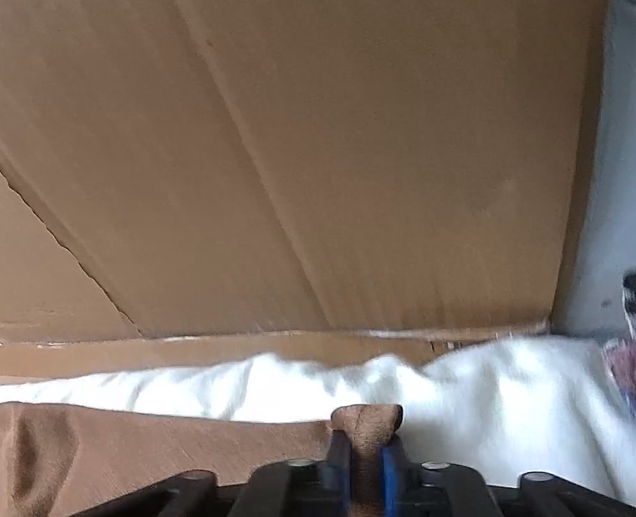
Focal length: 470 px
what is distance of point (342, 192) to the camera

16.7 cm.

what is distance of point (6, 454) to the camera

19.3 cm.

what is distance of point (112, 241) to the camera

21.1 cm.

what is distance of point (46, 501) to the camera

17.4 cm.

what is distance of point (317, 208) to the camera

17.5 cm.

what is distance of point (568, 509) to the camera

6.6 cm.

